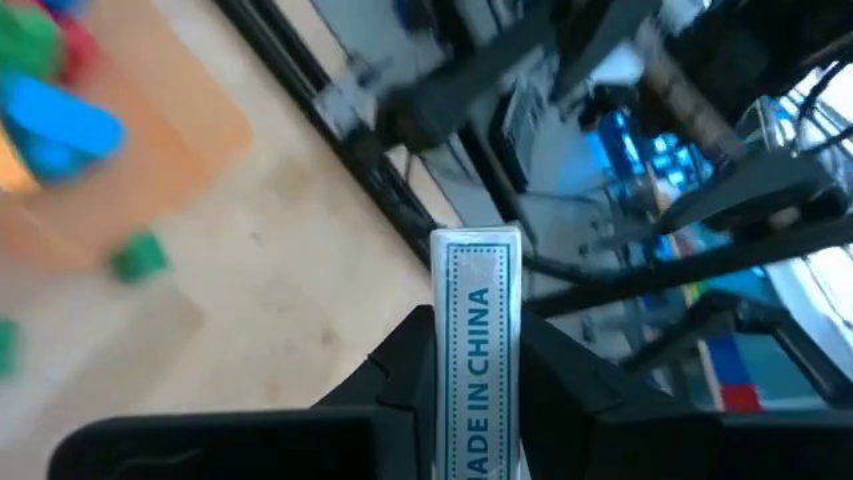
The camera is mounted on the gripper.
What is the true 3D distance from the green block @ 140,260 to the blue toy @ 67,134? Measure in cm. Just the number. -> 9.4
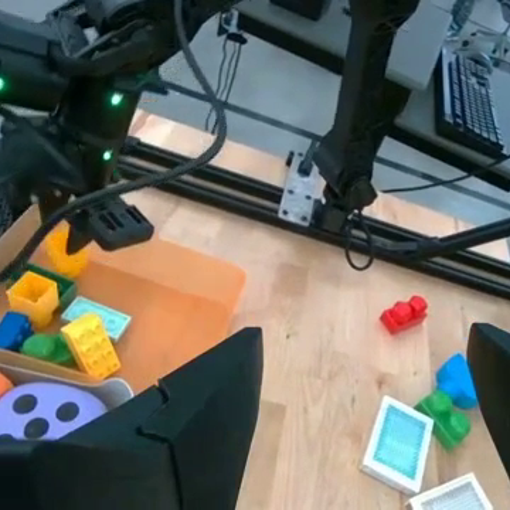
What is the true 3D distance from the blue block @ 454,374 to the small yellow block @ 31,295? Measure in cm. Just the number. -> 49.3
